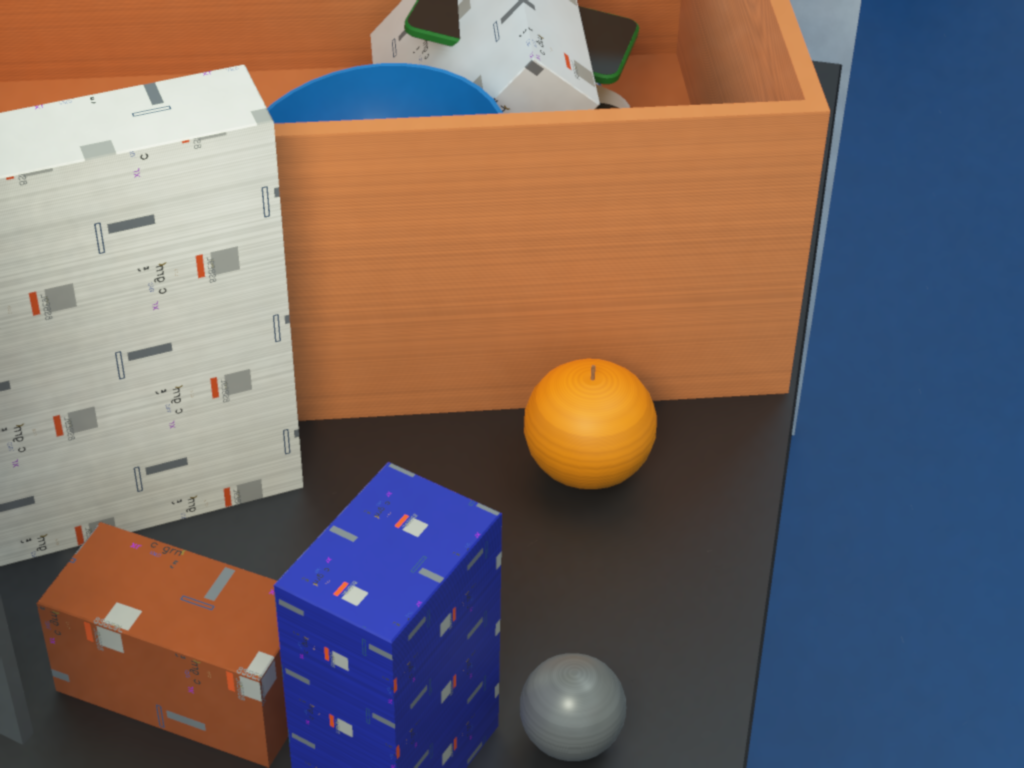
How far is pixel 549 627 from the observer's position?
3.754 feet

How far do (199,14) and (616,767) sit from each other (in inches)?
27.96

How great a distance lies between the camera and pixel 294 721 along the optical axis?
1.008 metres

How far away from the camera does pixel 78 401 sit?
1112 millimetres

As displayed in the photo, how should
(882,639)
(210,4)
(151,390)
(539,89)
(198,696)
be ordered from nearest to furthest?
(198,696)
(151,390)
(539,89)
(210,4)
(882,639)

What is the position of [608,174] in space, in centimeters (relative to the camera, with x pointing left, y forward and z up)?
(-5.6, 115.7, 12.1)

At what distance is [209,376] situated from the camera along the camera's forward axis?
44.70 inches

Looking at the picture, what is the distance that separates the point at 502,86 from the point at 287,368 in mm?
270

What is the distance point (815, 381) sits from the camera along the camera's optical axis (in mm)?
2264

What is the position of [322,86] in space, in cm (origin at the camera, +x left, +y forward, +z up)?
(12.5, 132.5, 19.7)

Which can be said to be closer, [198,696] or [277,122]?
[198,696]

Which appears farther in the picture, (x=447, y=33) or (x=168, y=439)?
(x=447, y=33)

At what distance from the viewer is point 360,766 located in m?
0.999

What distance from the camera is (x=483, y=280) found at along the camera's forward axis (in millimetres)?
1202

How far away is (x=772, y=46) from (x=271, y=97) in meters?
0.449

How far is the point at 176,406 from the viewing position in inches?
44.92

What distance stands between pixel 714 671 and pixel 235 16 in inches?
26.26
